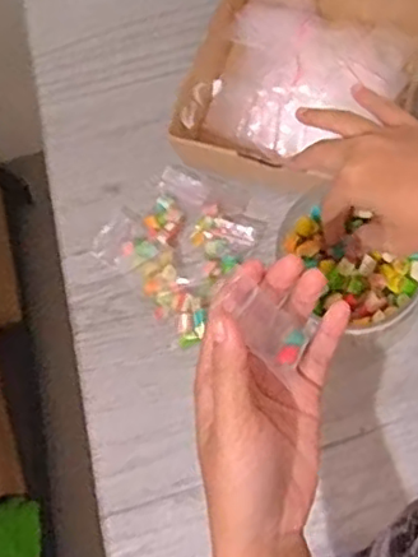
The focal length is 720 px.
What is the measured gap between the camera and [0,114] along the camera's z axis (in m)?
1.236

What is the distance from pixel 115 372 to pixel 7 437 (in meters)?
0.757

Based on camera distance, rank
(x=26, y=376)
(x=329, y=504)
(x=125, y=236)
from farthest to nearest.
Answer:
(x=26, y=376), (x=125, y=236), (x=329, y=504)

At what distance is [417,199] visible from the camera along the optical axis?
349 millimetres

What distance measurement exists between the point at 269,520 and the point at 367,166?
7.02 inches

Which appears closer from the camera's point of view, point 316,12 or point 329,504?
point 329,504

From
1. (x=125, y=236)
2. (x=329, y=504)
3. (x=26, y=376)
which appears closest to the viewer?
(x=329, y=504)

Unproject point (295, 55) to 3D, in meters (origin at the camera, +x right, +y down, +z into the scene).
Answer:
(0.068, -0.178, 0.550)

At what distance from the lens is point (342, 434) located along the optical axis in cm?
51.1

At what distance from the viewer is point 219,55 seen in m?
0.564

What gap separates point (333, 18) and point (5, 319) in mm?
983

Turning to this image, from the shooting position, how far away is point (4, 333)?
137.5 centimetres

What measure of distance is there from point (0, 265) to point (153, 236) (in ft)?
2.847

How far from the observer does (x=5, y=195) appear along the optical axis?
1.323 metres

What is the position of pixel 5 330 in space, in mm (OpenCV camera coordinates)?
(-361, 86, 1383)

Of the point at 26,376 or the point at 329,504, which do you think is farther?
the point at 26,376

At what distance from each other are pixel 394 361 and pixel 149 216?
215mm

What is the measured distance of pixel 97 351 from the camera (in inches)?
22.06

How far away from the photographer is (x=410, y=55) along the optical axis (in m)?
0.539

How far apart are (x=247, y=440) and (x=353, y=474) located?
19.9 centimetres

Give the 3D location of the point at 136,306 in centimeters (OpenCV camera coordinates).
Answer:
(-5.2, 1.9, 56.2)

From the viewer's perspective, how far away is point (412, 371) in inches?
20.02
